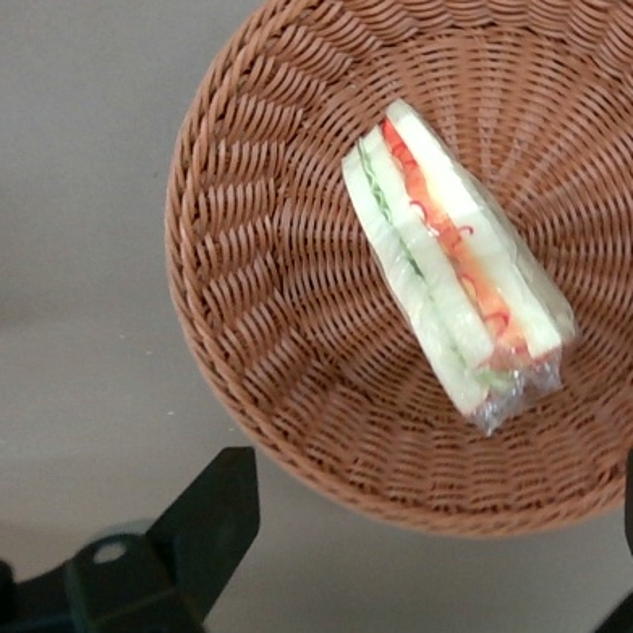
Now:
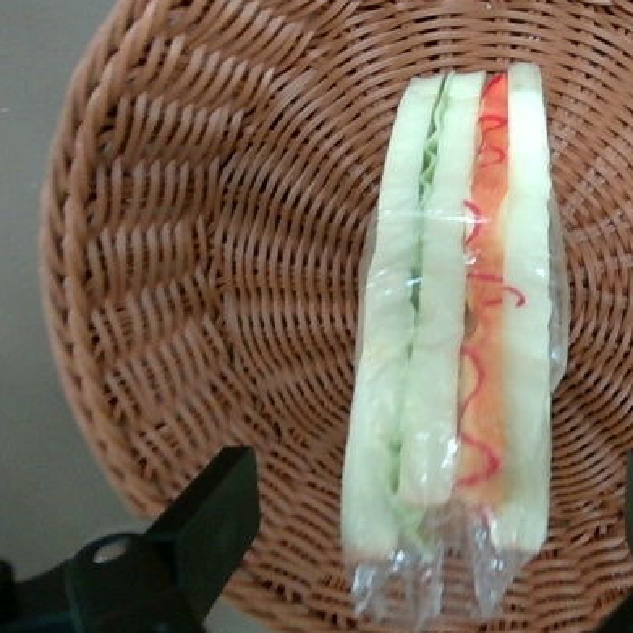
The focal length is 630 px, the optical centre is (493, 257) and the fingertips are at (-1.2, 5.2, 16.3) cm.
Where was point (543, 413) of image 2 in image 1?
[518, 276]
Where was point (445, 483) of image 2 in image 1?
[488, 343]
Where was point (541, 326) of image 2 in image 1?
[490, 235]
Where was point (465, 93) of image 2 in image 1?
[374, 144]
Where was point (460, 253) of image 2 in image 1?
[426, 232]
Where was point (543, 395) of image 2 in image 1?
[511, 268]
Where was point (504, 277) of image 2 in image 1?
[454, 225]
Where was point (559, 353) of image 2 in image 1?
[509, 241]
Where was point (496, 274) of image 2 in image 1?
[449, 226]
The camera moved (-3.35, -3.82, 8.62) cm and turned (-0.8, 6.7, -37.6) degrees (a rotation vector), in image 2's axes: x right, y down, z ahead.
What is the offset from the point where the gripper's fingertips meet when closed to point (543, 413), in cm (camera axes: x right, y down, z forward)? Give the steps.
Same point in image 1: (518, 276)
Lens distortion: small
With the camera's turn undone = (518, 276) rotated by (0.8, -6.7, 37.6) degrees = (435, 256)
Shift in y = 256 - 413 = -157 px
Pixels from centre = 256 - 257 = -1 px
Depth = (focal length × move down - pixels from centre × move ahead) / shift = (630 × (-3.82) - (-1) × 8.62) / (-157) = (-2406.6 - (-8.62)) / (-157) = -2397.98 / (-157) = 15.3 cm
Right of the camera = (x - centre x) × depth / focal length = (543 - 493) × 15.3 / 630 = 1.2 cm
Down from the camera = (y - centre y) × depth / focal length = (413 - 257) × 15.3 / 630 = 3.8 cm
From the fingertips = (right, down, depth) - fingertips = (1.2, 3.8, 15.3) - (-1.2, 5.2, 16.3) = (2.4, -1.4, -1.0) cm
Would closing now pinch that exact spot? maybe
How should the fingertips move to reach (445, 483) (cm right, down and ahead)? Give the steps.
Same point in image 1: (488, 343)
Lens distortion: small
With the camera's turn undone = (488, 343) rotated by (0.8, -6.7, 37.6) degrees = (370, 291)
Shift in y = 291 - 483 = -192 px
Pixels from centre = 291 - 257 = 34 px
Depth = (focal length × move down - pixels from centre × move ahead) / shift = (630 × (-3.82) - 34 × 8.62) / (-192) = (-2406.6 - 293.08) / (-192) = -2699.68 / (-192) = 14.1 cm
Right of the camera = (x - centre x) × depth / focal length = (445 - 493) × 14.1 / 630 = -1.1 cm
Down from the camera = (y - centre y) × depth / focal length = (483 - 257) × 14.1 / 630 = 5.1 cm
From the fingertips = (right, down, depth) - fingertips = (-1.1, 5.1, 14.1) - (-1.2, 5.2, 16.3) = (0.1, -0.1, -2.2) cm
Would closing now pinch that exact spot? yes
